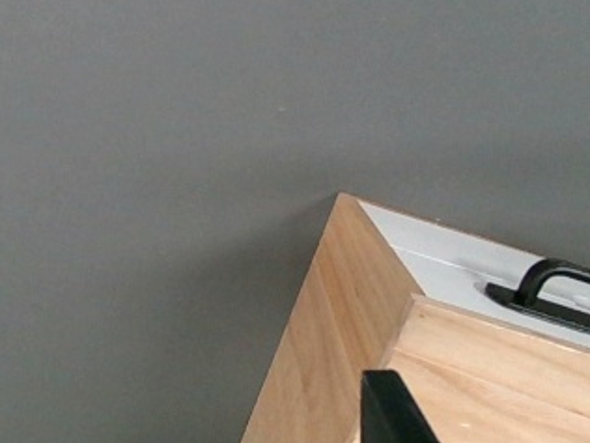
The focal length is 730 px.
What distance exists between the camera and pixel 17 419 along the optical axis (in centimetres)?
63.6

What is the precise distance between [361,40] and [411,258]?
0.608 ft

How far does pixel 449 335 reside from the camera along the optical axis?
419 millimetres

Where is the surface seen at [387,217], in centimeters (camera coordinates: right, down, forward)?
(7.1, -0.4, 58.4)

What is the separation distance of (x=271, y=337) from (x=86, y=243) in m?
0.18

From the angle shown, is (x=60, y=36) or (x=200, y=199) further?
(x=200, y=199)

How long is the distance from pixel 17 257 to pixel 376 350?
1.043 feet

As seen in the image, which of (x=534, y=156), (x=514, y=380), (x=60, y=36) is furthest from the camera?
(x=534, y=156)

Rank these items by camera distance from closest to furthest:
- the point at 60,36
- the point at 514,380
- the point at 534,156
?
the point at 514,380 < the point at 60,36 < the point at 534,156

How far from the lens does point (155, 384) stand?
0.64 metres

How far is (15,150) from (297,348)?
276mm

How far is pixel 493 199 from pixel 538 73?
0.352ft

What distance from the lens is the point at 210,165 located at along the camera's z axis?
58.5 centimetres

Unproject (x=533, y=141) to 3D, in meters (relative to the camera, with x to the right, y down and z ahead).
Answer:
(0.192, -0.067, 0.615)

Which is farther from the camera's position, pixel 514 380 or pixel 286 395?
pixel 286 395

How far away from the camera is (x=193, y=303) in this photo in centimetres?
62.2

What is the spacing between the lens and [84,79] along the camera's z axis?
548 mm

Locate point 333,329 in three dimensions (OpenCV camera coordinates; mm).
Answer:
(25, 74, 522)

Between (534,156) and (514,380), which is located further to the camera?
(534,156)

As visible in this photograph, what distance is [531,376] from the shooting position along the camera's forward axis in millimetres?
434

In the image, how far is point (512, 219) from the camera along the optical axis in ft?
2.08

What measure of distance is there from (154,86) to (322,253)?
0.19 meters

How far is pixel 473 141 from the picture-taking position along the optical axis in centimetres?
60.8
